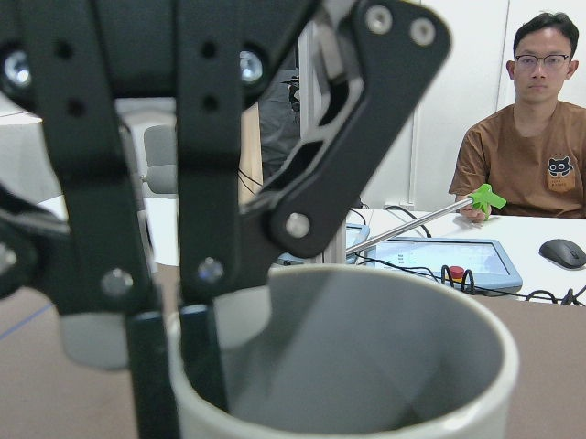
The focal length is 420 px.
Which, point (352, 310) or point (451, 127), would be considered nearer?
point (352, 310)

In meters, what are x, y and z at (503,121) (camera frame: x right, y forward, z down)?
(0.721, 1.460, -0.335)

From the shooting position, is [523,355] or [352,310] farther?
[523,355]

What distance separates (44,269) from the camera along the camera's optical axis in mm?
80

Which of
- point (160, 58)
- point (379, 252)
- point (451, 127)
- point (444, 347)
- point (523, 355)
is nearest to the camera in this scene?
point (160, 58)

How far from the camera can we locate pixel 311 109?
574mm

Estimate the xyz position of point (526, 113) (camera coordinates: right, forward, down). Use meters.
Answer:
(0.766, 1.396, -0.345)

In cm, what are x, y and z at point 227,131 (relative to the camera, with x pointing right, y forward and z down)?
(-1.3, 8.0, -1.7)

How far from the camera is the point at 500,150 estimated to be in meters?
1.454

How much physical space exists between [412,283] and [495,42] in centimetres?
244.5

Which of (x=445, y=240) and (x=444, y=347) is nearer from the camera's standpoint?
(x=444, y=347)

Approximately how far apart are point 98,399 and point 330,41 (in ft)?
1.585

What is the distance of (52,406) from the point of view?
446 millimetres

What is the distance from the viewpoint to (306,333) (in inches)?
5.77

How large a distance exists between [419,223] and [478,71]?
157.8cm

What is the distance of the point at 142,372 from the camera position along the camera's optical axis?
0.087 metres

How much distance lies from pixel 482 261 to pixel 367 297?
0.852m

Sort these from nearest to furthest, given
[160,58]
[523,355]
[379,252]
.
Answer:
[160,58]
[523,355]
[379,252]

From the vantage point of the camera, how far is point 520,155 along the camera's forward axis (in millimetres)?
1420

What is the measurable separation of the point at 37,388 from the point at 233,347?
0.495 metres

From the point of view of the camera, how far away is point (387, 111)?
90 millimetres

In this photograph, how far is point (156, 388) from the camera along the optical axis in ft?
0.290

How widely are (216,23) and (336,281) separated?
0.095 meters
